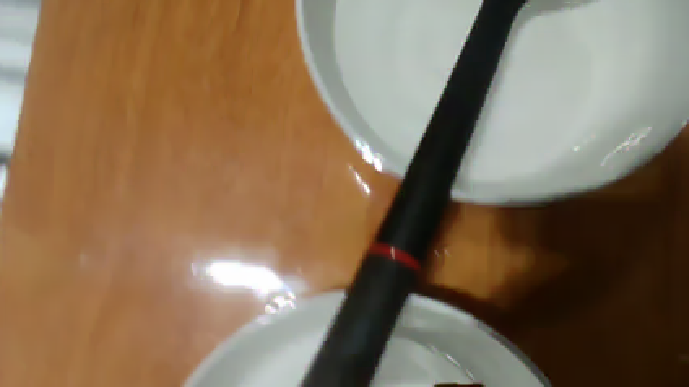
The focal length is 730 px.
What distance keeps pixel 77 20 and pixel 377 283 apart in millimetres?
229

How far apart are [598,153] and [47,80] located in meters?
0.29

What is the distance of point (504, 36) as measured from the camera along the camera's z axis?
1.146 feet

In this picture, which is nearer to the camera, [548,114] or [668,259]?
[548,114]

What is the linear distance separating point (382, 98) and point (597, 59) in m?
0.12

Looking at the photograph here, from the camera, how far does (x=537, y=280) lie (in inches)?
16.52

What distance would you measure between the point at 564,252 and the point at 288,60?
0.19 metres

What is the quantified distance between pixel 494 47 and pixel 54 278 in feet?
0.84

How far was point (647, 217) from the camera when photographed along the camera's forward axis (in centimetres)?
42.7

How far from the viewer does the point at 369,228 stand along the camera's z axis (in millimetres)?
411

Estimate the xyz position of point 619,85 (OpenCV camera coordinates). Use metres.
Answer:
(0.146, -0.057, 0.398)

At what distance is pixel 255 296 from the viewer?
0.40 metres

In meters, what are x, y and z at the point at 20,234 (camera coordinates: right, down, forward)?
(-0.174, 0.022, 0.393)

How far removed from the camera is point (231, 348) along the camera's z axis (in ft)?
1.25

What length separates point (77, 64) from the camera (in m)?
0.40

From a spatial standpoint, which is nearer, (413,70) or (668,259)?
(413,70)

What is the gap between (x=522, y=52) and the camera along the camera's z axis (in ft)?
1.33

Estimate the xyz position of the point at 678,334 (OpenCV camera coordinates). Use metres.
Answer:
(0.194, 0.082, 0.428)

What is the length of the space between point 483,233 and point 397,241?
13.0 cm

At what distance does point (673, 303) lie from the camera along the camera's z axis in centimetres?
42.8
